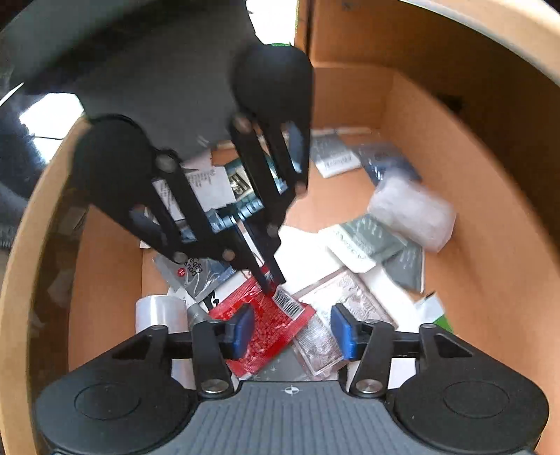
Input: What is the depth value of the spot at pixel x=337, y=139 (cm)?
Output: 29.4 cm
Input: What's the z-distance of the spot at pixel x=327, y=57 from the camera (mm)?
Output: 239 mm
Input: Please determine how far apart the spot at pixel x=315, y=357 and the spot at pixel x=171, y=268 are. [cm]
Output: 13.7 cm
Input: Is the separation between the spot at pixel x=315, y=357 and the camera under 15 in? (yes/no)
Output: yes
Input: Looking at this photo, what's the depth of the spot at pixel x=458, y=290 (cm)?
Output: 20.3 cm
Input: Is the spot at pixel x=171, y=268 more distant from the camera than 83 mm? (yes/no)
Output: yes
